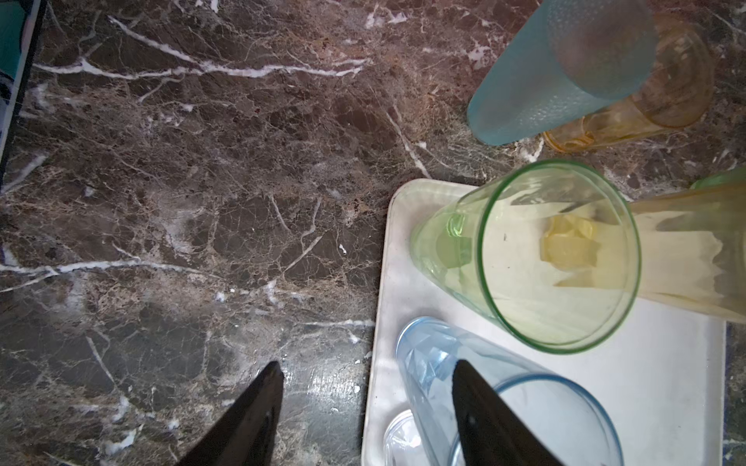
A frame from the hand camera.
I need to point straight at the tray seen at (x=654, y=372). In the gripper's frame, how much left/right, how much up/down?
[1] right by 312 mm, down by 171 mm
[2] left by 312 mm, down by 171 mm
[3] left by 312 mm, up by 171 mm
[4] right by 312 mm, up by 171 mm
[1]
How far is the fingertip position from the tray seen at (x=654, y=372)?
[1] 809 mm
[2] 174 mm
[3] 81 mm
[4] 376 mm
[4]
